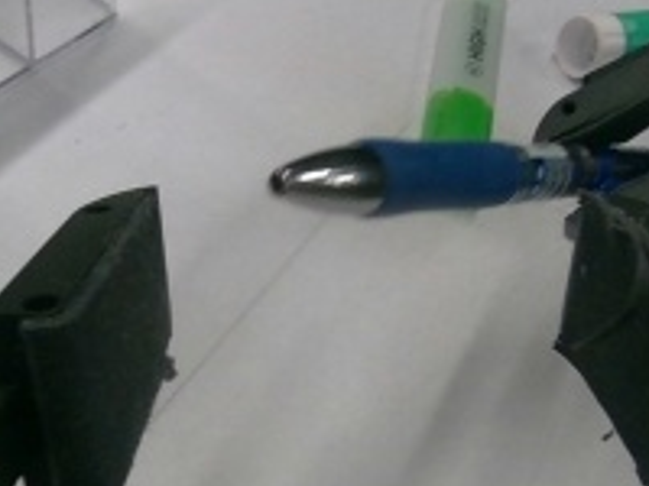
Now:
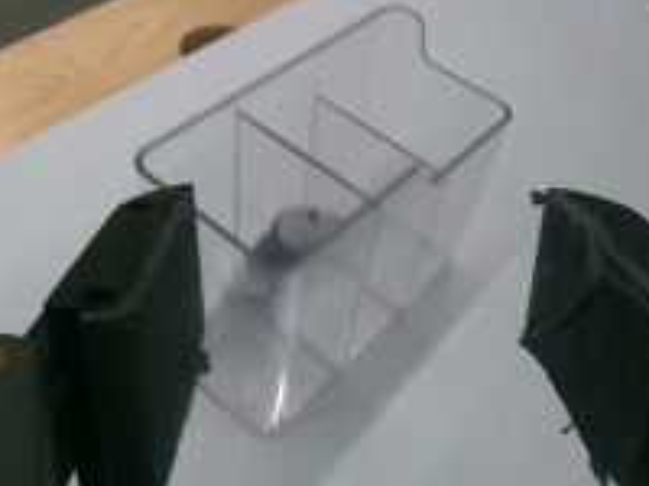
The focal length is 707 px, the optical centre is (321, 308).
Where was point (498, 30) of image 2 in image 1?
out of view
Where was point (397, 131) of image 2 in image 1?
out of view
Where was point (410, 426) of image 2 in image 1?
[24, 202]
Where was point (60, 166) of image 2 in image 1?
out of view
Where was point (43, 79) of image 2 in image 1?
out of view
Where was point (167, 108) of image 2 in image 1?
out of view
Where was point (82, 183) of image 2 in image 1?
out of view
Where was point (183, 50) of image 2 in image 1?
out of view
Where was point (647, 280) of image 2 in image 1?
on the gripper
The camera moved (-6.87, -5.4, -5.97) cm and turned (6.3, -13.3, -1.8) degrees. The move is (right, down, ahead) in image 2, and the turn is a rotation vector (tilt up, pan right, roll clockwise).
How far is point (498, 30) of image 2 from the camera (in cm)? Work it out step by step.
Match in image 1: out of view, so can't triangulate
Depth by eye: about 44.1 cm
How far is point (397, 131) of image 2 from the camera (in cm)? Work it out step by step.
Match in image 1: out of view, so can't triangulate
Depth by eye: about 29.0 cm
